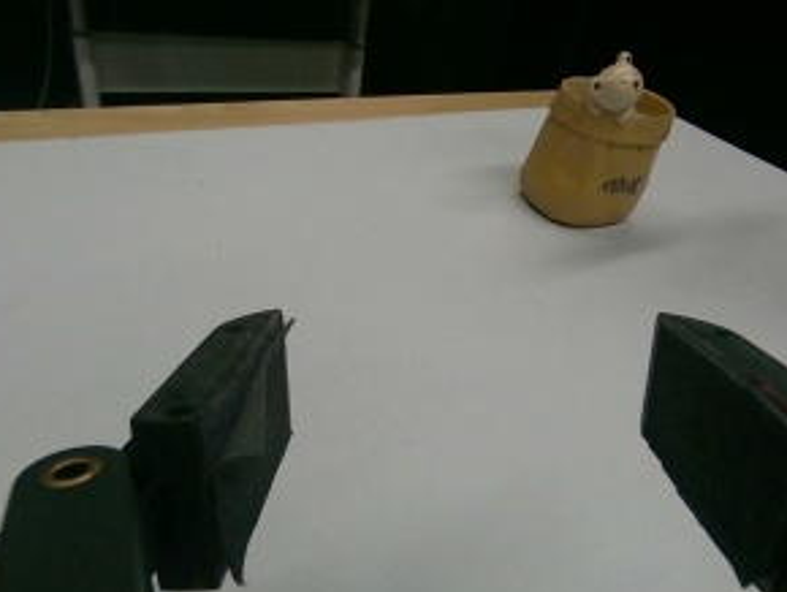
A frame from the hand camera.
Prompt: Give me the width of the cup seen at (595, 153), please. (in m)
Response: The cup seen at (595, 153): about 0.075 meters.

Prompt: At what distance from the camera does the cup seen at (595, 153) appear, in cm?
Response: Looks like 36.0 centimeters.

